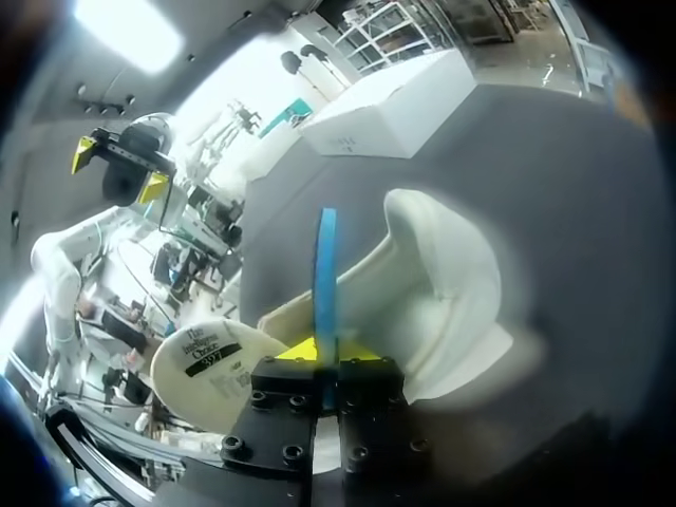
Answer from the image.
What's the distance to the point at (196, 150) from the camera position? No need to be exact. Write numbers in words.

One hundred twenty-one centimetres.

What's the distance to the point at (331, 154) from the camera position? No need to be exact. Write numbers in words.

Fifty-five centimetres.

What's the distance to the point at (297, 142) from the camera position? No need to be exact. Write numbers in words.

One hundred five centimetres.

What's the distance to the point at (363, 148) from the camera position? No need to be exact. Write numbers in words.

Thirty-nine centimetres.

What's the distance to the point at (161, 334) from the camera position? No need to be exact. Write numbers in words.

Three hundred fifty-six centimetres.

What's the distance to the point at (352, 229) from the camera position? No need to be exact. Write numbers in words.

Thirty centimetres.

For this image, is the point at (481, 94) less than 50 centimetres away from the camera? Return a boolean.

True

